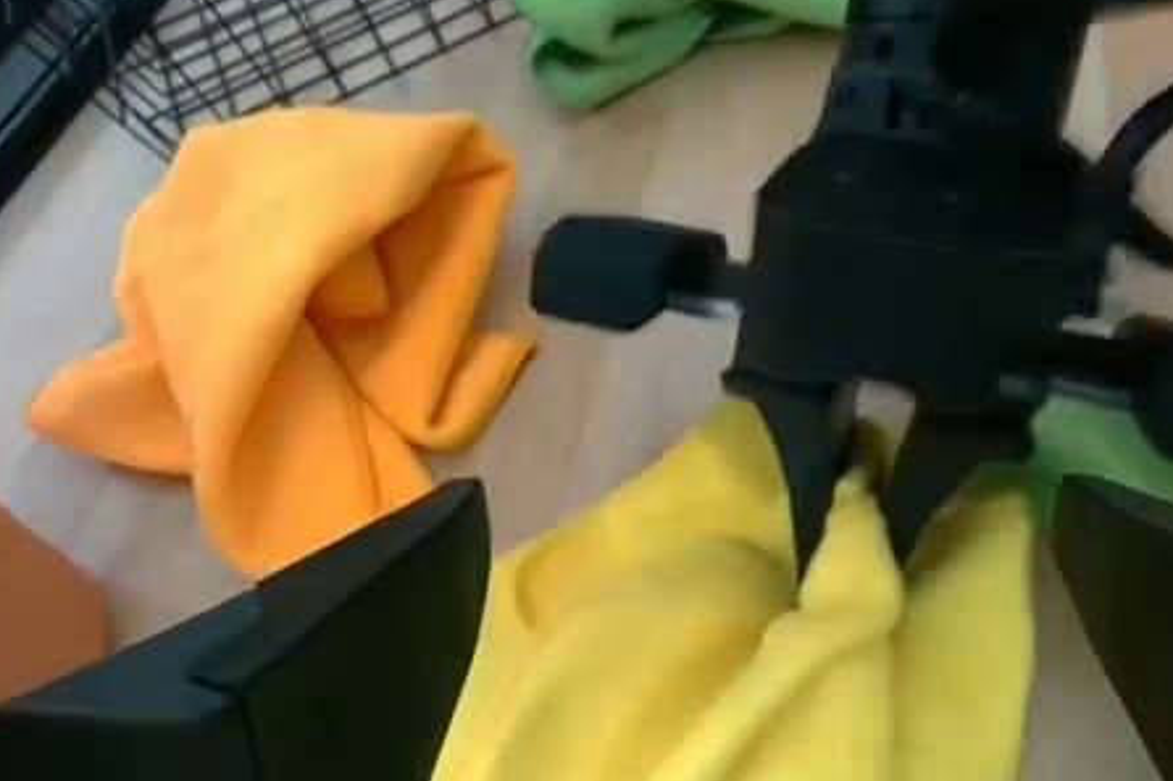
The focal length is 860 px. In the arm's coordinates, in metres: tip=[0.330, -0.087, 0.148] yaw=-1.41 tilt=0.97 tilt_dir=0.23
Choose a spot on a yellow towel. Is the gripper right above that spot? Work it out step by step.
Yellow towel: pixel (629, 661)
Going straight down, the gripper lands at: (790, 738)
Offset right in the picture ≈ -0.040 m
Offset up in the picture ≈ 0.021 m
Picture right, in the arm's axes = (cos(yaw), sin(yaw)) = (cos(-1.41), sin(-1.41)) = (0.160, -0.987)
Picture up, in the arm's axes = (-sin(yaw), cos(yaw)) = (0.987, 0.160)
Move = offset right * picture right + offset up * picture up = -0.040 * (0.160, -0.987) + 0.021 * (0.987, 0.160) = (0.014, 0.043) m
Target = tip + move = (0.330, -0.087) + (0.014, 0.043) = (0.344, -0.044) m
Length of the move = sqrt(0.014^2 + 0.043^2) = 0.045 m
Lined up (within 0.02 m)? 0.045 >= 0.02, so no
